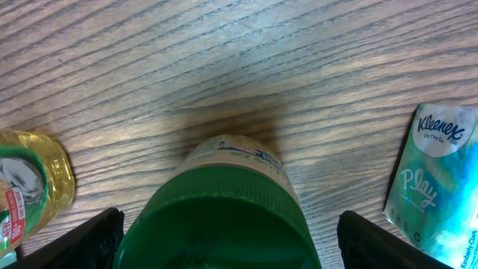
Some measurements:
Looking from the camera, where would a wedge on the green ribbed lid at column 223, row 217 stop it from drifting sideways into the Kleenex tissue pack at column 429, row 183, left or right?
Right
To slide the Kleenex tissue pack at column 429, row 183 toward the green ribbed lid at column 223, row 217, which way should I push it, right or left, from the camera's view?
Left
